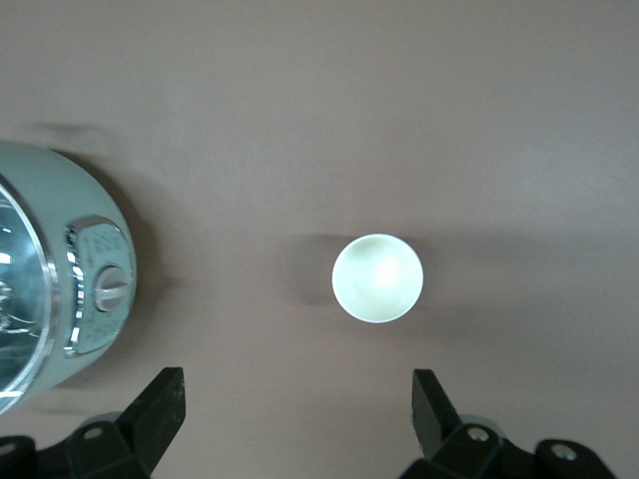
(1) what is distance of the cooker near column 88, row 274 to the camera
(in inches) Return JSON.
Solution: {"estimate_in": 12.3}
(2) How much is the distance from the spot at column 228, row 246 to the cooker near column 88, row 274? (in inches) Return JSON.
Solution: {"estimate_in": 5.4}
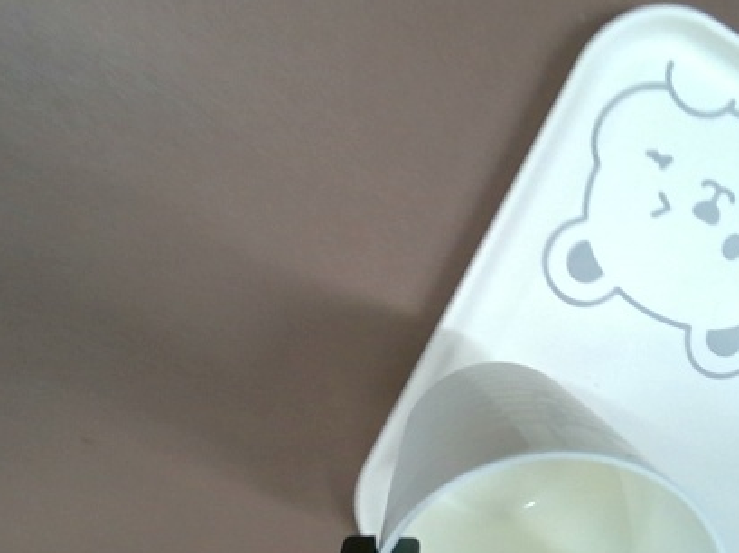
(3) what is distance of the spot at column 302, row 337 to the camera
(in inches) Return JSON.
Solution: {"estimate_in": 9.9}
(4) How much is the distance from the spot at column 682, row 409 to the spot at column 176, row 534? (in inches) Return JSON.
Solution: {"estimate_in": 7.7}
